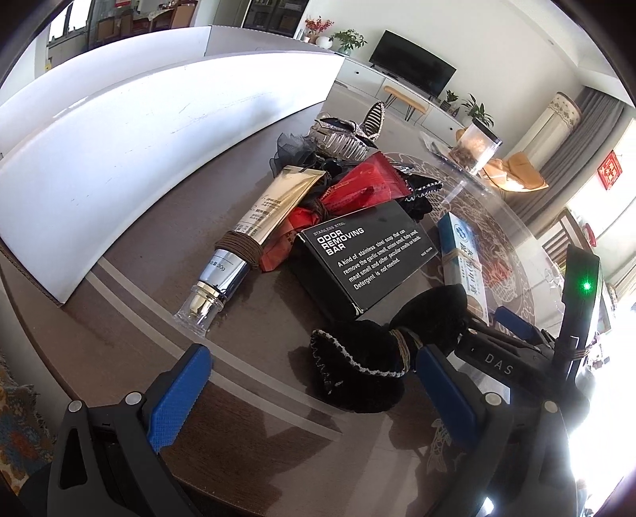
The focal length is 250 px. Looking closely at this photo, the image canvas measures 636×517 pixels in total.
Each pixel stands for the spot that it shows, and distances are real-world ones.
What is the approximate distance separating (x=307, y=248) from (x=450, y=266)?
0.529ft

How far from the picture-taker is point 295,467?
0.341 ft

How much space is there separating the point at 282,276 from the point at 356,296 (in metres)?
0.055

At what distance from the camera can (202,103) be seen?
0.130m

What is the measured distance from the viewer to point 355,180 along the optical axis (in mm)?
157

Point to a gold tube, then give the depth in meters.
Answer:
(254, 231), 0.135 meters

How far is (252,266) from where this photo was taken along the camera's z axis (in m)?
0.132

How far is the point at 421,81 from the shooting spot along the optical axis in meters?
1.882

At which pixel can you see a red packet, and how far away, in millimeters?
(365, 187), 158 millimeters

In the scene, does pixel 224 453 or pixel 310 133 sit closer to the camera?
pixel 224 453

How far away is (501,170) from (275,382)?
2070 mm

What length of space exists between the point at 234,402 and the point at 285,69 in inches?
11.61

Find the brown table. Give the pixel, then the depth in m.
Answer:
(131, 330), 0.110 m

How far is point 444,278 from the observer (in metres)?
0.221

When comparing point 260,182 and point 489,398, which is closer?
point 489,398

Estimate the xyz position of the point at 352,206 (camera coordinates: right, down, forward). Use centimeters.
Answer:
(3.0, -4.9, 16.7)

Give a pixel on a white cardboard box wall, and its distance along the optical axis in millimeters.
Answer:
(139, 151), 107 millimeters

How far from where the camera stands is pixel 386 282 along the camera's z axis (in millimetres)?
143

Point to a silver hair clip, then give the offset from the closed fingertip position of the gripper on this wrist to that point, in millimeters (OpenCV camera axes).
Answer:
[341, 137], offset (30, -168, 77)

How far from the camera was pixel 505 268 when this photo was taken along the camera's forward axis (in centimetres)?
30.1

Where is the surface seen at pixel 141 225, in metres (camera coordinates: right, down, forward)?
(-0.121, -0.036, 0.142)

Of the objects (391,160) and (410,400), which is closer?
(410,400)
